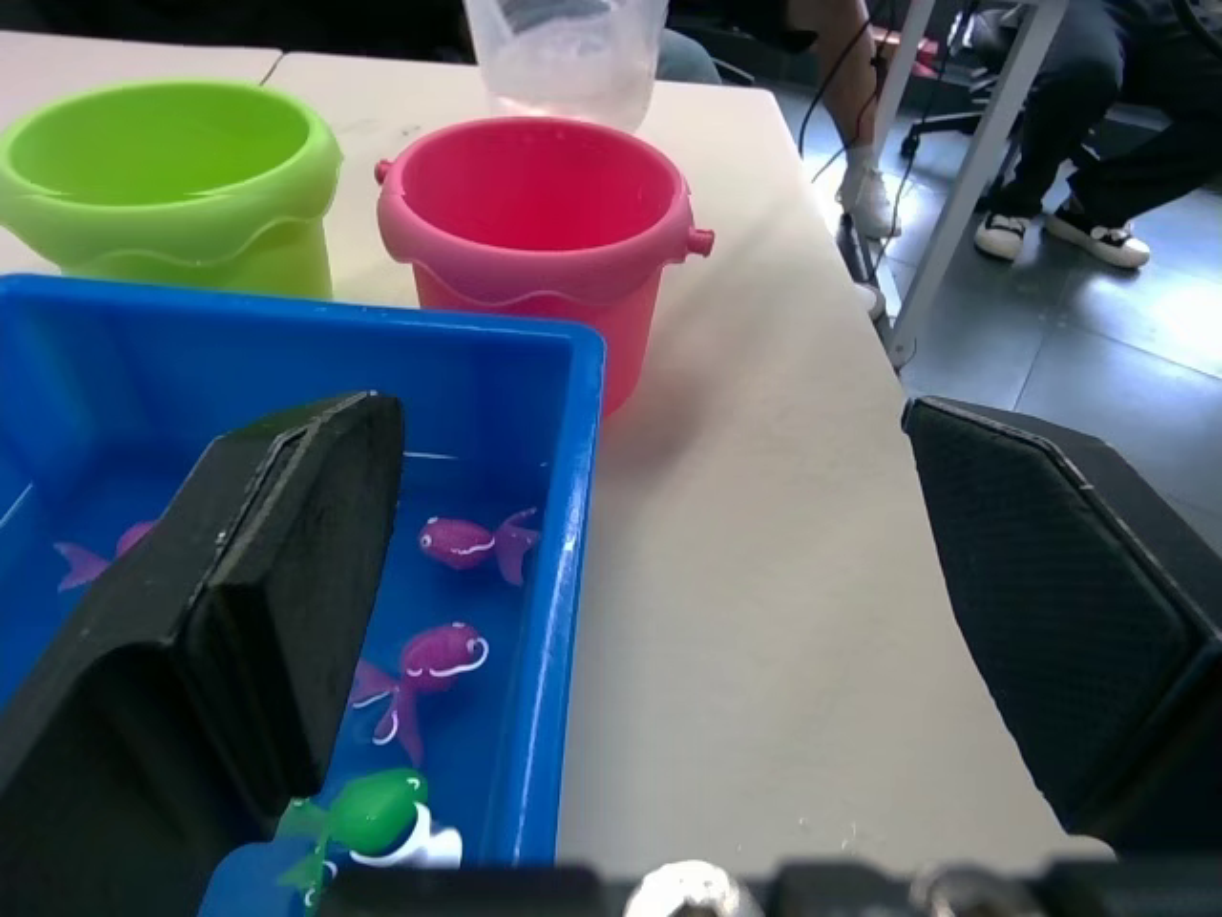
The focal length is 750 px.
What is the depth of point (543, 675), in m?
0.155
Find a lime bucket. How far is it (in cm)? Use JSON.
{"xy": [231, 211], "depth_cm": 26.0}
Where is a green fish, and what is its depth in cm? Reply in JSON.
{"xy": [371, 812], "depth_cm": 16.9}
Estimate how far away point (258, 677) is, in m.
0.061
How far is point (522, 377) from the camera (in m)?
0.242
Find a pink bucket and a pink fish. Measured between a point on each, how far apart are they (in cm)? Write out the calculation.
Pink bucket: at (541, 218), depth ≈ 33.5 cm
Pink fish: at (455, 543), depth ≈ 23.5 cm
Difference across the image ≈ 13.4 cm
Depth difference = 33.5 - 23.5 = 10.0 cm
Total distance = sqrt(difference across the image^2 + depth difference^2) = sqrt(13.4^2 + 10.0^2) = 16.7 cm
